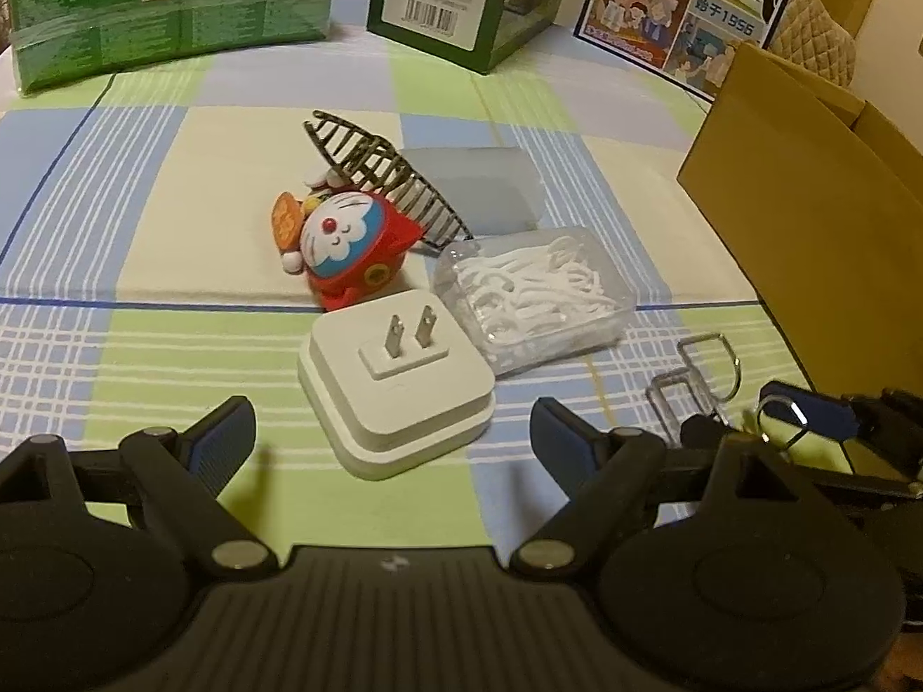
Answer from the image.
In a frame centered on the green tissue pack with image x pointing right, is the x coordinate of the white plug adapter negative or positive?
Positive.
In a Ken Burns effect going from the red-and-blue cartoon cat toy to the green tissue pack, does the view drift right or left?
Left.
